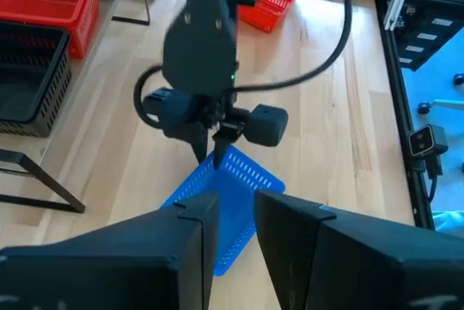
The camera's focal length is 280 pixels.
1. How far is the black basket at column 2, row 67 beyond where the jaws currently end, along the gripper axis?
The gripper's remaining advance to be level with the black basket at column 2, row 67 is 241 mm.
2. How far does the blue basket at column 240, row 176 sit from the gripper fingertips?
Measured at the fingertips, my distance to the blue basket at column 240, row 176 is 332 mm.
3. Across and up/down, how far is the black basket at column 2, row 67 from where the TCP is pointing?
Pointing the fingers straight at the black basket at column 2, row 67 calls for a shift of 253 mm left and 45 mm up.
